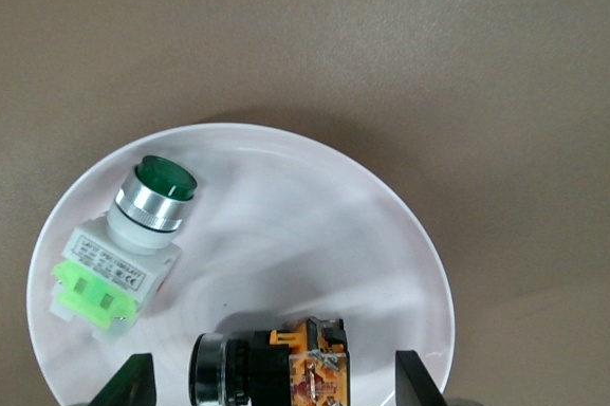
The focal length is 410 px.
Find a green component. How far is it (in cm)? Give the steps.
Location: (89, 295)
Edge pixels: (55, 275), (131, 321)
Size in the image = √((131 - 55)² + (321 - 275)²) = 89 px
Physical size ≈ 3.5 cm
Depth = focal length · physical size / size in the image = 410 · 3.5 / 89 = 16.1 cm
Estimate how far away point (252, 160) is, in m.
0.169
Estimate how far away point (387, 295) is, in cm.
18.4
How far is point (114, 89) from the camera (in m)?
0.171
